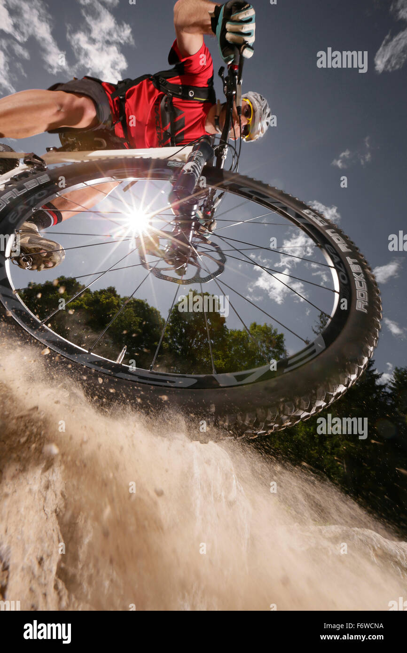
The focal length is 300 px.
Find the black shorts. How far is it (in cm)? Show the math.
Location: (91, 93)
Edges: (70, 81), (110, 128)
Size in pixels = √((110 − 70)² + (128 − 81)²) = 62 px
Actual size ≈ 23.3 cm
Distance = focal length × actual size ÷ size in pixels = 300 × 23.3 ÷ 62 = 112.7 cm
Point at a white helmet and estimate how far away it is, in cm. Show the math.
Location: (258, 115)
Edges: (256, 93), (259, 137)
Size in pixels = √((259 − 256)² + (137 − 93)²) = 44 px
Actual size ≈ 18.9 cm
Distance = focal length × actual size ÷ size in pixels = 300 × 18.9 ÷ 44 = 128.9 cm
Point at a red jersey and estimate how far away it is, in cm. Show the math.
Location: (152, 100)
Edges: (121, 136), (212, 65)
Size in pixels = √((212 − 121)² + (136 − 65)²) = 115 px
Actual size ≈ 50.4 cm
Distance = focal length × actual size ÷ size in pixels = 300 × 50.4 ÷ 115 = 131.5 cm
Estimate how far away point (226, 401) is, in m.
0.70
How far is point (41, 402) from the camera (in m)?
0.74
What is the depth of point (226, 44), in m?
0.96
